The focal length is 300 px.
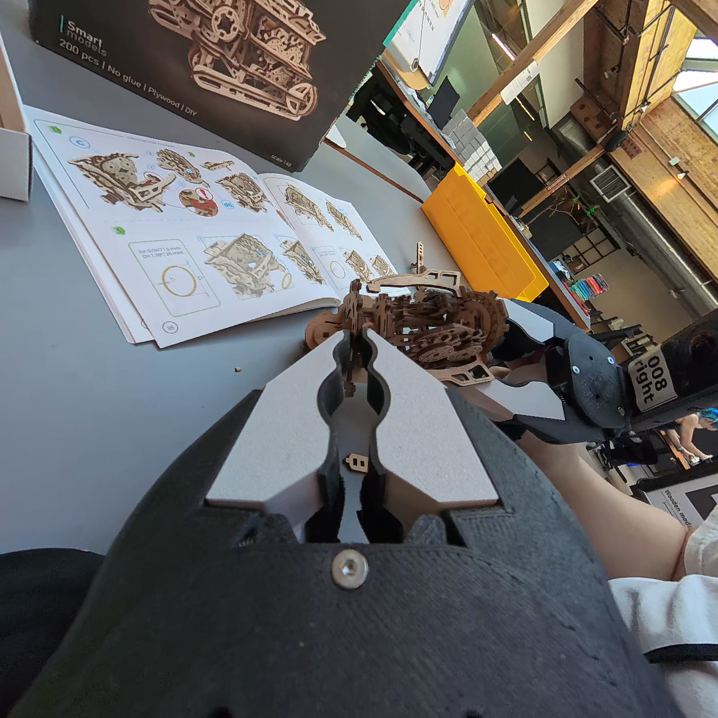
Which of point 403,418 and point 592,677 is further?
point 403,418

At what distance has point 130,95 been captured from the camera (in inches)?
8.24

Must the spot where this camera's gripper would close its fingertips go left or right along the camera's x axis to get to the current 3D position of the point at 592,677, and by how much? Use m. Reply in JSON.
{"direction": "right", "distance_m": 0.031}

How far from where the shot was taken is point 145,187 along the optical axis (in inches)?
6.72

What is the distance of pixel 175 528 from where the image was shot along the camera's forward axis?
6.0cm

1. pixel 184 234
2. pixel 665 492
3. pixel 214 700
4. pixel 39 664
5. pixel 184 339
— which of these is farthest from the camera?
pixel 665 492

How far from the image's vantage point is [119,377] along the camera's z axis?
0.406 ft

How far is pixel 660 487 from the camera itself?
732mm

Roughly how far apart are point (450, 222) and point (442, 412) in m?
0.627

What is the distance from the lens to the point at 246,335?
0.178m

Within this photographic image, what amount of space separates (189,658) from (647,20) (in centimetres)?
690.0

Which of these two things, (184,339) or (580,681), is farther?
(184,339)

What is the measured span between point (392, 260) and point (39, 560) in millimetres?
382

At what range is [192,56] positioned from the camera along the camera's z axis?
8.13 inches

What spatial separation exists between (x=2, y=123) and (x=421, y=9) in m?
0.460

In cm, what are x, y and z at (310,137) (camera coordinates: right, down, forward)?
(-4.7, -21.4, 29.2)

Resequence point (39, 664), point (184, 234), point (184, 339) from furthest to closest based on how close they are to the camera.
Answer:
point (184, 234) → point (184, 339) → point (39, 664)

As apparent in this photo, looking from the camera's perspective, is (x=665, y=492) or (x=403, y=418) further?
(x=665, y=492)

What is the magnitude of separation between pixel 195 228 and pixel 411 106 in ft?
7.945

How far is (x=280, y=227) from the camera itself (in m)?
0.229

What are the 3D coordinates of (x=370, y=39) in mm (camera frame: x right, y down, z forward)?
(9, -252, 238)

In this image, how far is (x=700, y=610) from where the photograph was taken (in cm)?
20.2

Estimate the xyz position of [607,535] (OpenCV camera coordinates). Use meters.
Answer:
(0.240, 0.171, 0.292)

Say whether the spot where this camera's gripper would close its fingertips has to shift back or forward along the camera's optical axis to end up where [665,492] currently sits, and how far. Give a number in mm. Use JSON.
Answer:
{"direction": "forward", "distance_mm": 568}

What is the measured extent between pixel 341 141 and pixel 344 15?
11.26 inches

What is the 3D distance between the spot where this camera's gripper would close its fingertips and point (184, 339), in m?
0.086

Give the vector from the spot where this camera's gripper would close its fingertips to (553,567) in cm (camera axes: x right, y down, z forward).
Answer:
(3.5, 5.1, -9.9)
